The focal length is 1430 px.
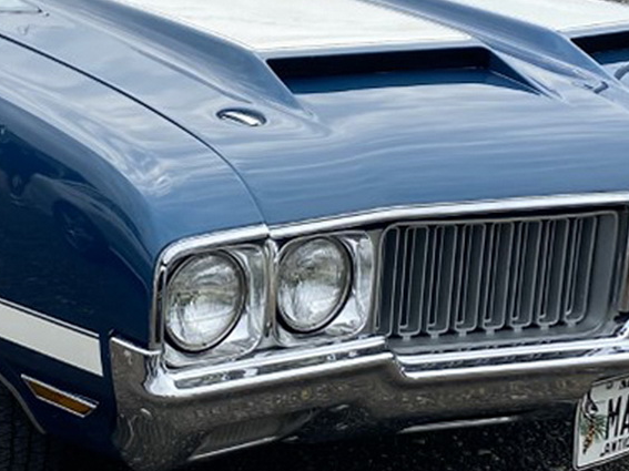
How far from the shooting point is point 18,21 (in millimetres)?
3005

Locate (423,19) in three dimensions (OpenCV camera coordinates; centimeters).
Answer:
(25, -49, 325)

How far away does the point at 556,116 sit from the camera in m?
2.71

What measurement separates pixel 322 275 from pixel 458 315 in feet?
0.99

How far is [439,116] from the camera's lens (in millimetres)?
2652

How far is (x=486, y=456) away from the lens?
11.5ft

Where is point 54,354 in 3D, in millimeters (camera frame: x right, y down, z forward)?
(-436, 200, 2392)

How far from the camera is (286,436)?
246cm

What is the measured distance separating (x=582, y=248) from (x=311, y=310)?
1.78ft

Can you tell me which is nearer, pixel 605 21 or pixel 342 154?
pixel 342 154

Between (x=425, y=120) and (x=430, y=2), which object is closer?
(x=425, y=120)

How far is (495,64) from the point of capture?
297 centimetres

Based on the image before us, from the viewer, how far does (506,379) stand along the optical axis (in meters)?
2.54

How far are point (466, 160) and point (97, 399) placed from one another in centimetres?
76

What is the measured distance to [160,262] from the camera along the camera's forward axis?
87.2 inches

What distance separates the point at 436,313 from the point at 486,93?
0.49m

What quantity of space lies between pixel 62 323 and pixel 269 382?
0.36 meters

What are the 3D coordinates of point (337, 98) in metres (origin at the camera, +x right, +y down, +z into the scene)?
(0.04, -0.26, 2.70)

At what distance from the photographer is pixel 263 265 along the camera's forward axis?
7.60ft

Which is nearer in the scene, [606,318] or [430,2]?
[606,318]

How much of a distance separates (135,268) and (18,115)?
16.7 inches
